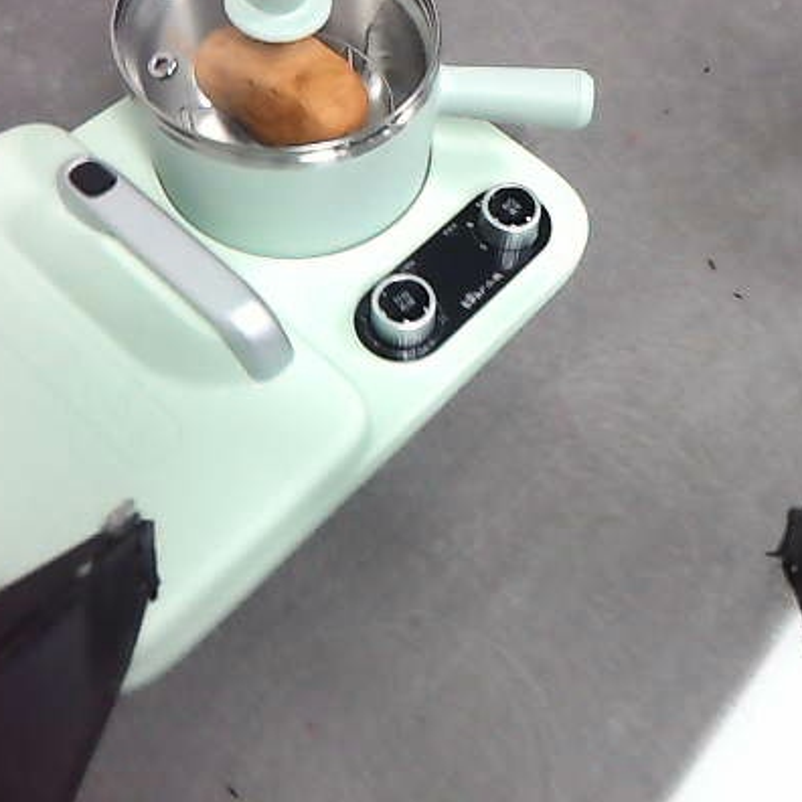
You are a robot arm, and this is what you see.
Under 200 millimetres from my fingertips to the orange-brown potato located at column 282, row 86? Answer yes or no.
No
